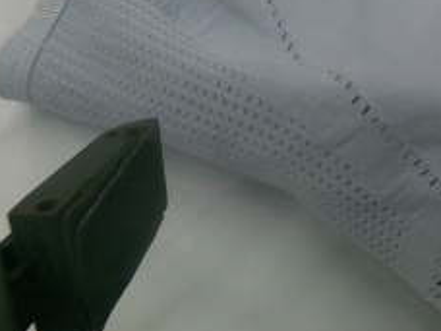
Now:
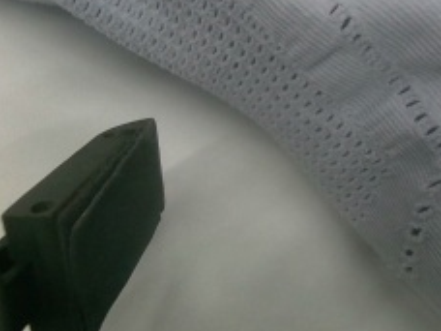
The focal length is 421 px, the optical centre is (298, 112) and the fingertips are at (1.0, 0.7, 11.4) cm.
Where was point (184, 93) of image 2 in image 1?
[223, 180]
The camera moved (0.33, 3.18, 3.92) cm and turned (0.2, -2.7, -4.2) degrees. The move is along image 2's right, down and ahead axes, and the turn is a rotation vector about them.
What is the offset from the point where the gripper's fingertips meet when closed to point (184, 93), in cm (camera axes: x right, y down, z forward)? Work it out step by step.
Match in image 1: (223, 180)
Lens distortion: small
Without the rotation = (223, 180) rotated by (-0.2, 2.7, 4.2) degrees = (238, 176)
Disparity in y = 176 - 93 = 83 px
Pixels from centre = 176 - 112 = 64 px
Depth = (focal length * move down - pixels from centre * move ahead) / disparity = (421 * 3.18 - 64 * 3.92) / 83 = (1338.78 - 250.88) / 83 = 1087.9 / 83 = 13.1 cm
Right of the camera = (x - centre x) * depth / focal length = (184 - 298) * 13.1 / 421 = -3.5 cm
Down from the camera = (y - centre y) * depth / focal length = (93 - 112) * 13.1 / 421 = -0.6 cm
Offset = (right, down, depth) - fingertips = (-3.5, -0.6, 13.1) - (1.0, 0.7, 11.4) = (-4.5, -1.3, 1.7) cm
Would the fingertips close on that exact spot? no
